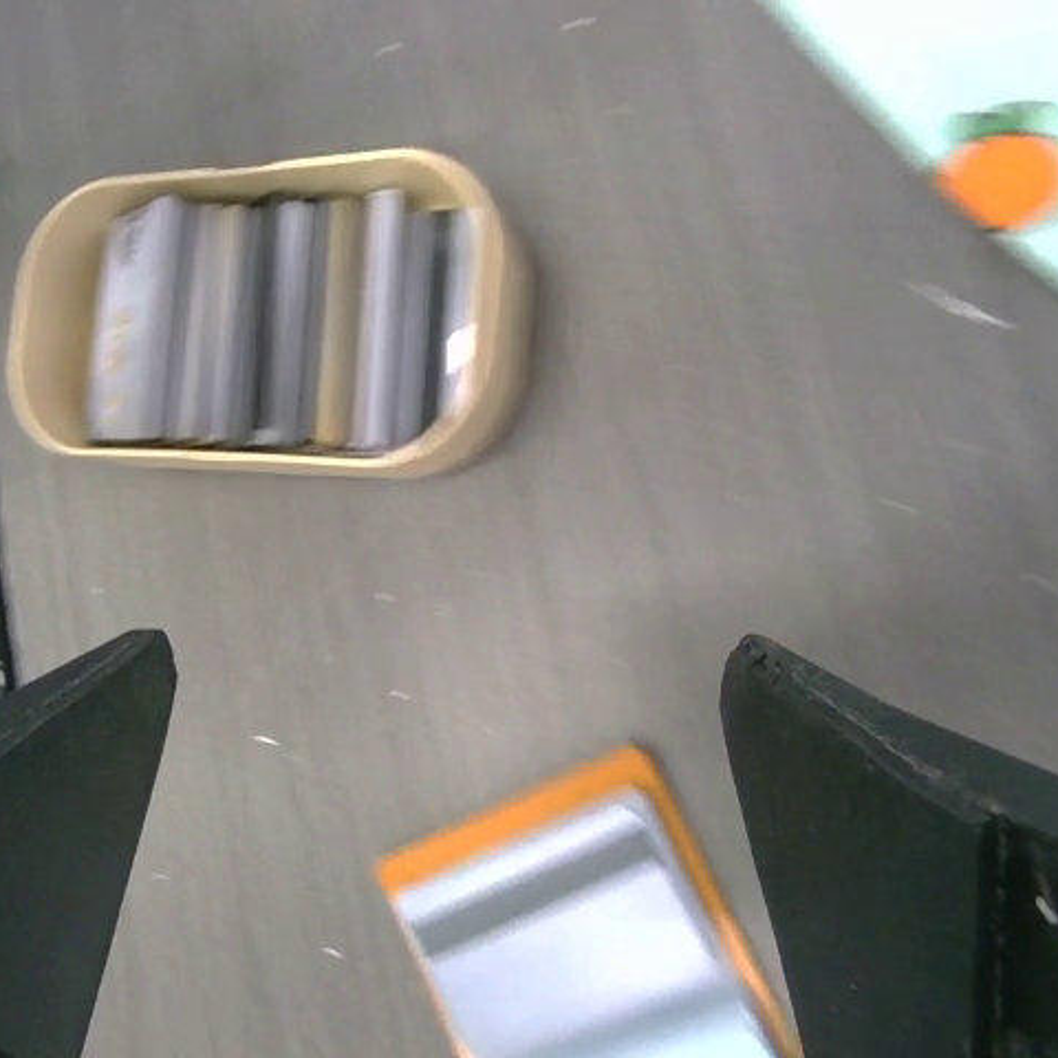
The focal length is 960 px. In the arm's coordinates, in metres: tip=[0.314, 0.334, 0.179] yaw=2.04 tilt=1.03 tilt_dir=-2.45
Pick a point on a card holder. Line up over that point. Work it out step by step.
Card holder: at (596, 929)
Where the gripper would land: (626, 653)
Gap right in the image ≈ -0.009 m
Gap up in the image ≈ -0.084 m
Image right, in the arm's axes = (cos(yaw), sin(yaw)) = (cos(2.04), sin(2.04)) = (-0.452, 0.892)
Image up, in the arm's axes = (-sin(yaw), cos(yaw)) = (-0.892, -0.452)
Move = gap right × image right + gap up × image up = -0.009 × (-0.452, 0.892) + (-0.084) × (-0.892, -0.452) = (0.079, 0.030) m
Goal = tip + move = (0.314, 0.334) + (0.079, 0.030) = (0.393, 0.364) m
Length of the move = √(0.079² + 0.030²) = 0.085 m
Lined up before the move (within 0.02 m)? 0.085 ≥ 0.02, so no
